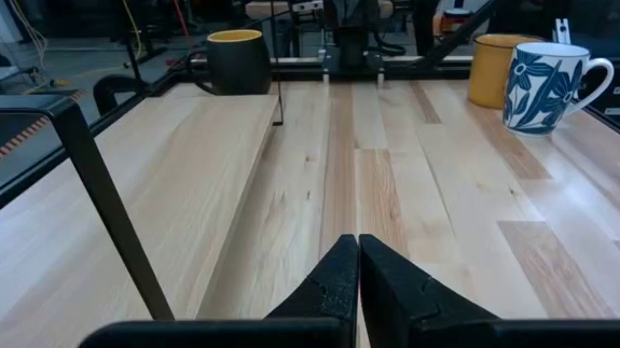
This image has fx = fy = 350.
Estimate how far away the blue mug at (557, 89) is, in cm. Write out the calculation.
Real size ≈ 11.4 cm
Endpoints: (549, 133), (567, 45)
Size in pixels = √((567 - 549)² + (133 - 45)²) = 90 px
Distance = focal length · real size / size in pixels = 350 · 11.4 / 90 = 44.3 cm
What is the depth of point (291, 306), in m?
0.063
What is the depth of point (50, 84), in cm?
336.0
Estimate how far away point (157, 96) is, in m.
0.657
